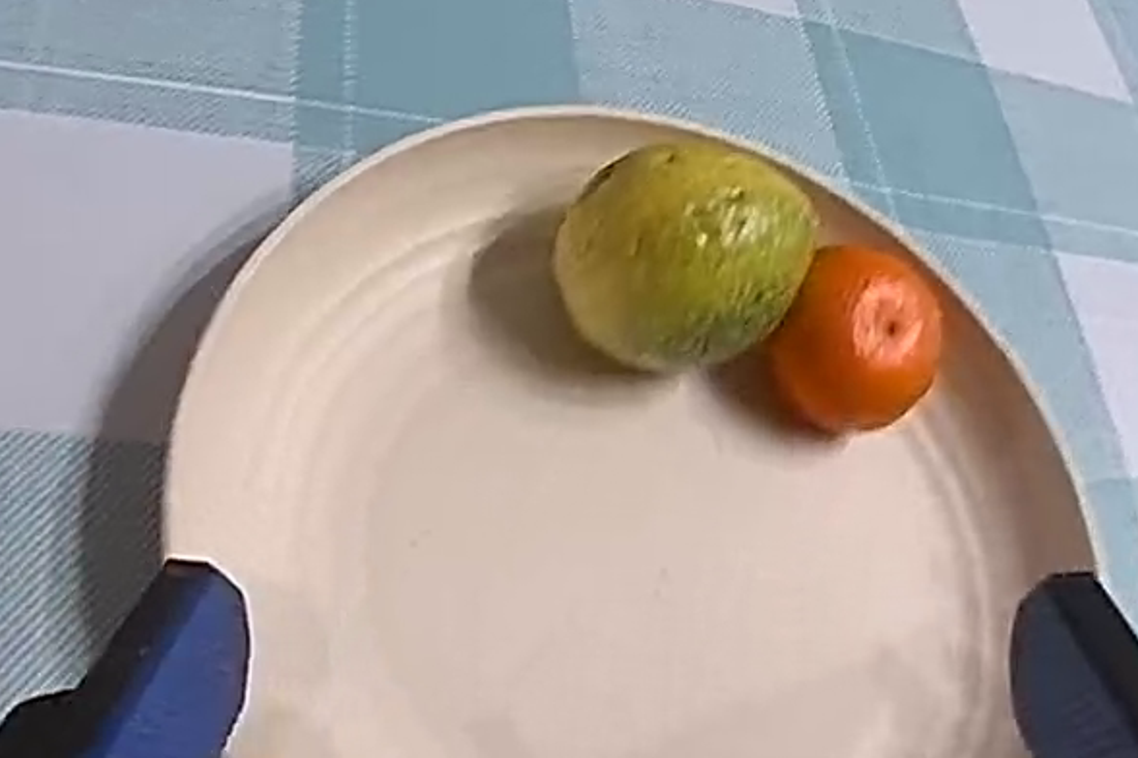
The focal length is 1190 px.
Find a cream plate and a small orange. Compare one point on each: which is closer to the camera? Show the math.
Cream plate: at (633, 720), depth ~ 21.5 cm
Small orange: at (858, 345), depth ~ 24.9 cm
Compare the depths: 21.5 < 24.9
Closer to the camera: cream plate
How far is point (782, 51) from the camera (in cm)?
34.8
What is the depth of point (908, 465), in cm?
27.4
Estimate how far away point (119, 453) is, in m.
0.21
